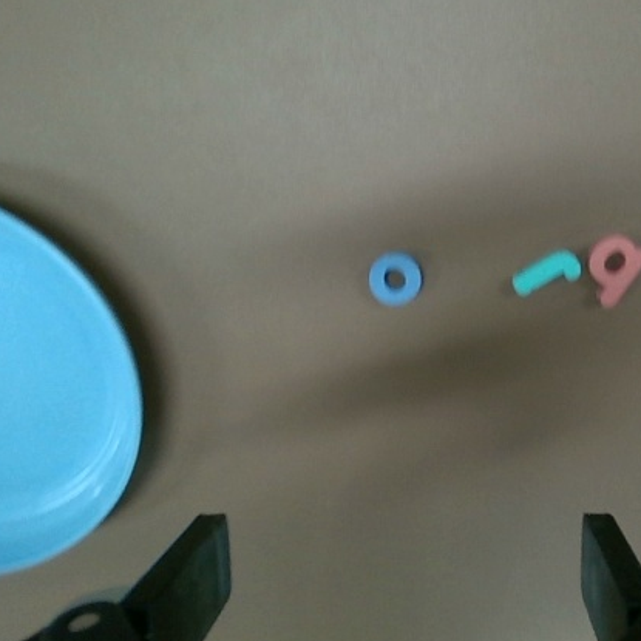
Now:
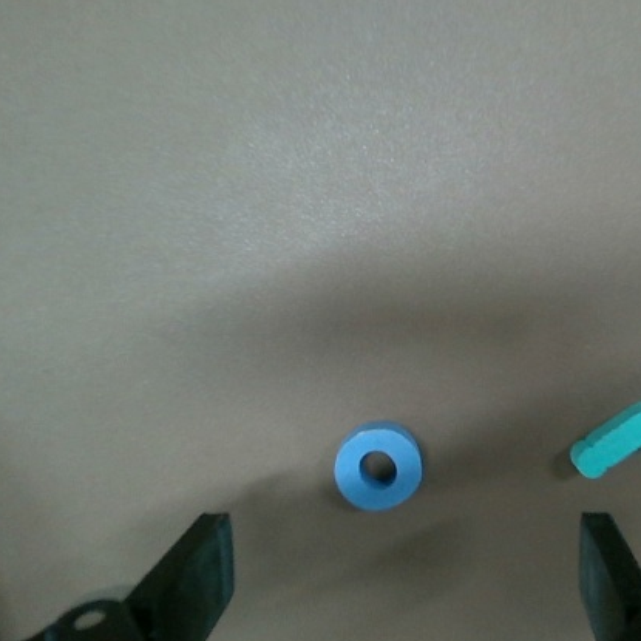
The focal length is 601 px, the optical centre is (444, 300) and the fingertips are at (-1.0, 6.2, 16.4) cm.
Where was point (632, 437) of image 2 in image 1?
[549, 272]
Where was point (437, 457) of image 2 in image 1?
[431, 275]
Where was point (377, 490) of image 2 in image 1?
[394, 293]
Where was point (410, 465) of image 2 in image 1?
[414, 279]
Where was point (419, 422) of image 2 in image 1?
[420, 253]
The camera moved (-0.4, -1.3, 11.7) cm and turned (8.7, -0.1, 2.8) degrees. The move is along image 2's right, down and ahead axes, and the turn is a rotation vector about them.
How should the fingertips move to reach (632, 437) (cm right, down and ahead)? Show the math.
Match in image 1: (549, 272)
Lens distortion: small
Corrected for the turn = (549, 272) rotated by (-8.7, 0.1, -2.8) degrees = (551, 358)
Disparity in x = 551 - 632 = -81 px
Pixels from centre = 551 - 444 = 107 px
Depth = (focal length · move right - pixels from centre · move ahead) / disparity = (601 · (-0.4) - 107 · 11.7) / (-81) = (-240.4 - 1251.9) / (-81) = -1492.3 / (-81) = 18.4 cm
Right of the camera = (x - centre x) · depth / focal length = (632 - 444) · 18.4 / 601 = 5.8 cm
Down from the camera = (y - centre y) · depth / focal length = (437 - 300) · 18.4 / 601 = 4.2 cm
Offset = (right, down, depth) - fingertips = (5.8, 4.2, 18.4) - (-1.0, 6.2, 16.4) = (6.8, -2.0, 2.0) cm
Is that point where the fingertips would close? no
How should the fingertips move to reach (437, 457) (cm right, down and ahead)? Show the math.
Match in image 1: (431, 275)
Lens distortion: small
Corrected for the turn = (431, 275) rotated by (-8.7, 0.1, -2.8) degrees = (433, 367)
Disparity in y = 367 - 457 = -90 px
Pixels from centre = 367 - 300 = 67 px
Depth = (focal length · move down - pixels from centre · move ahead) / disparity = (601 · (-1.3) - 67 · 11.7) / (-90) = (-781.3 - 783.9) / (-90) = -1565.2 / (-90) = 17.4 cm
Right of the camera = (x - centre x) · depth / focal length = (437 - 444) · 17.4 / 601 = -0.2 cm
Down from the camera = (y - centre y) · depth / focal length = (457 - 300) · 17.4 / 601 = 4.5 cm
Offset = (right, down, depth) - fingertips = (-0.2, 4.5, 17.4) - (-1.0, 6.2, 16.4) = (0.8, -1.7, 1.0) cm
Is that point where the fingertips would close? maybe
